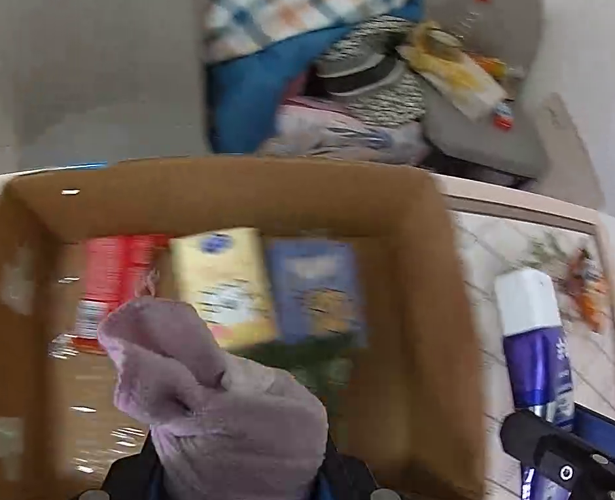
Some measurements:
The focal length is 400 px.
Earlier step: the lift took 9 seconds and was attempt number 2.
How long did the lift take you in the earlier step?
9 seconds

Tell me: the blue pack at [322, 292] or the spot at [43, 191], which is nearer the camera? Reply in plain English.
Looks like the spot at [43, 191].

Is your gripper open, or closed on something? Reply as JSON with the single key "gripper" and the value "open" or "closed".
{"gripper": "closed"}

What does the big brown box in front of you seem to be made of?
The big brown box seems to be made of cardboard.

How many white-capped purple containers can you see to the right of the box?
There is one white-capped purple container to the right of the box.

